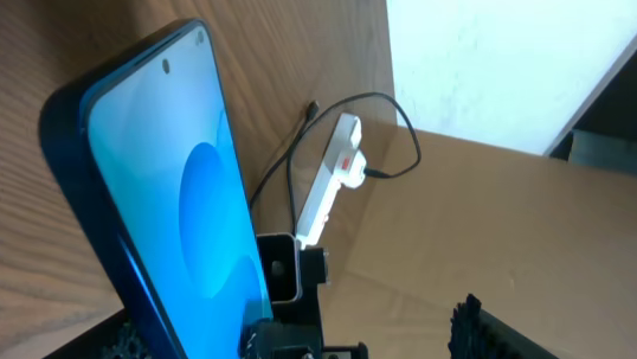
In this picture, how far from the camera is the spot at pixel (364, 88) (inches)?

Approximately 26.2 in.

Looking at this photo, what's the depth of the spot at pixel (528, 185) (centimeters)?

Somewhere near 92.1 cm.

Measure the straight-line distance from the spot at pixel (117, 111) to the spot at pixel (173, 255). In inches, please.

Around 1.3 in, point to point.

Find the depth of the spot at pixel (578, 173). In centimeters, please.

Approximately 90.4 cm.

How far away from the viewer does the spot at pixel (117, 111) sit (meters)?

The spot at pixel (117, 111) sits about 0.063 m away.

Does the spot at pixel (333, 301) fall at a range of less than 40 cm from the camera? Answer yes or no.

No.

